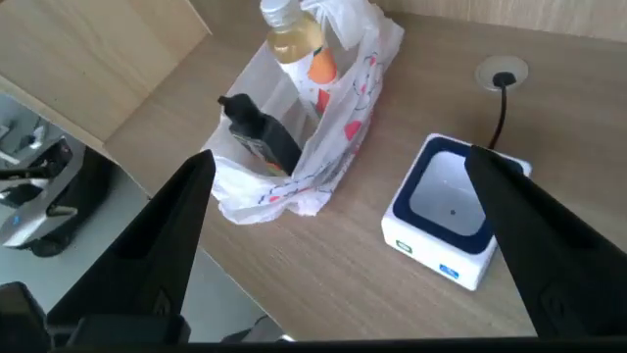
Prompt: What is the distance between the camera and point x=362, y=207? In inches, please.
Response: Somewhere near 15.3 inches.

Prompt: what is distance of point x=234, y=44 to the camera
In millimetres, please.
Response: That's 674 millimetres.

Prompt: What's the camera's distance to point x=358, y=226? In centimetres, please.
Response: 37.9 centimetres.

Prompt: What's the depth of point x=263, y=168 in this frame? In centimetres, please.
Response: Estimated at 42.6 centimetres.

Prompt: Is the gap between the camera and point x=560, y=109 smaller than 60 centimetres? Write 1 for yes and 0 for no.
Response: 1

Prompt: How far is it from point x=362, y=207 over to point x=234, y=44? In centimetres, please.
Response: Roughly 48.1 centimetres.

